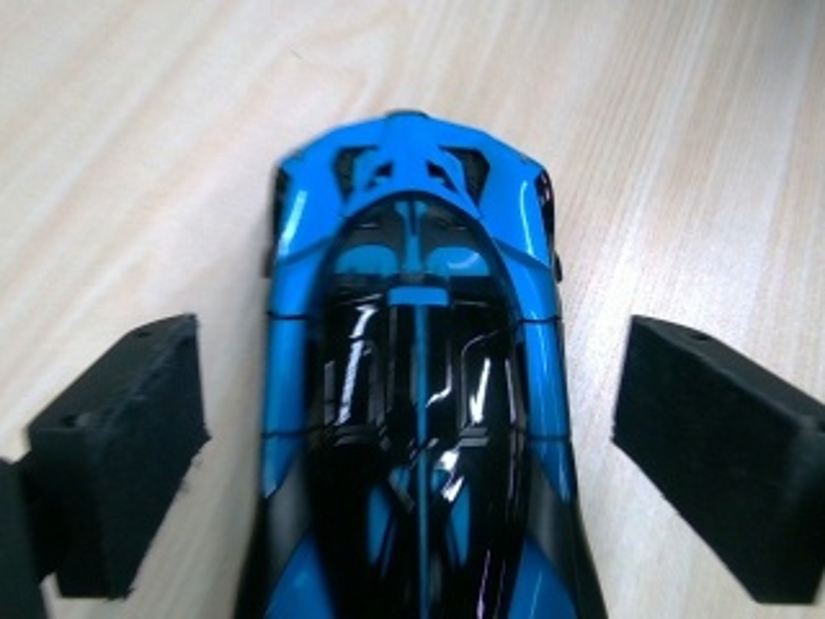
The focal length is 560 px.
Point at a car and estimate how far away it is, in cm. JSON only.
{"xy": [418, 517], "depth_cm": 8.8}
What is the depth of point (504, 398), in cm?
9.6
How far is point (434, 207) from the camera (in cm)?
11.9
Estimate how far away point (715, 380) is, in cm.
7.3
